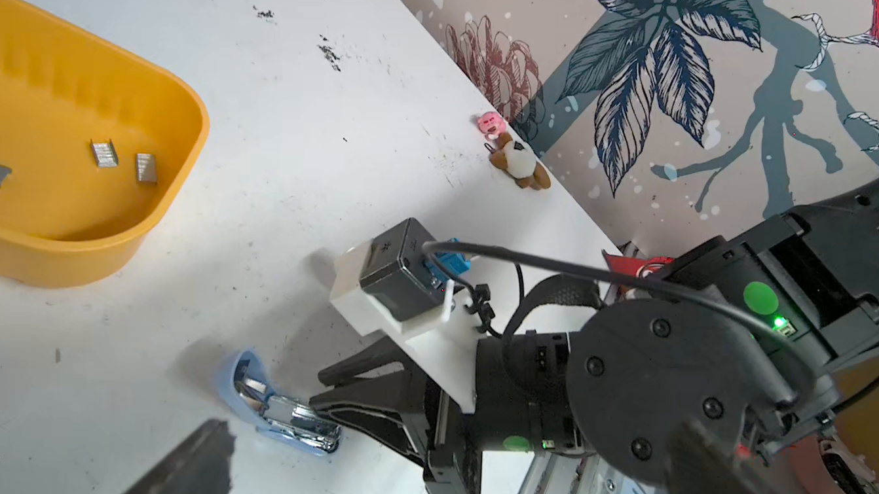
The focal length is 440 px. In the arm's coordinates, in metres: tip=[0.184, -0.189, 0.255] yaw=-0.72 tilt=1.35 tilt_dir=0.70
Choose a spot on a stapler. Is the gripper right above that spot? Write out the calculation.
Stapler: pixel (270, 408)
Spot straight below the gripper: below the image
Gap right in the image ≈ 0.011 m
Gap up in the image ≈ 0.091 m
Image right, in the arm's axes = (cos(yaw), sin(yaw)) = (cos(-0.72), sin(-0.72)) = (0.752, -0.659)
Image up, in the arm's axes = (-sin(yaw), cos(yaw)) = (0.659, 0.752)
Move = gap right × image right + gap up × image up = 0.011 × (0.752, -0.659) + 0.091 × (0.659, 0.752) = (0.068, 0.061) m
Goal = tip + move = (0.184, -0.189) + (0.068, 0.061) = (0.252, -0.128) m
Length of the move = √(0.068² + 0.061²) = 0.091 m
Lined up (within 0.02 m)? 0.091 ≥ 0.02, so no
